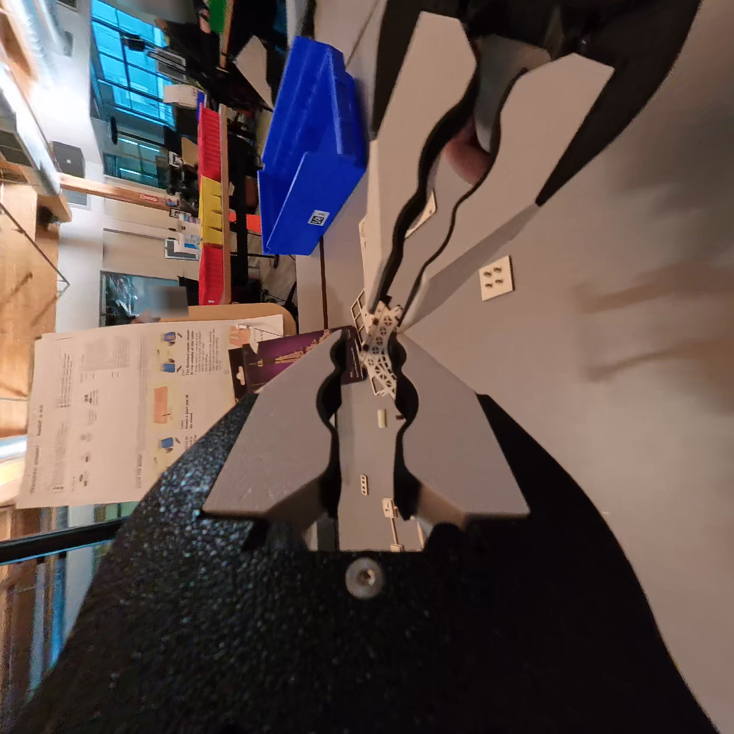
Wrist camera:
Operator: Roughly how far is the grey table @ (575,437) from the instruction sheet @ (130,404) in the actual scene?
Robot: About 610 millimetres apart.
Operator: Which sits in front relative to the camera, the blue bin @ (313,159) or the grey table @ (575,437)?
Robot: Pretty sure it's the grey table.
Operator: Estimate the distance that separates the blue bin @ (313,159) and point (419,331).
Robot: 299 millimetres
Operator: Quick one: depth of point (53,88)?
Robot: About 4938 millimetres from the camera.
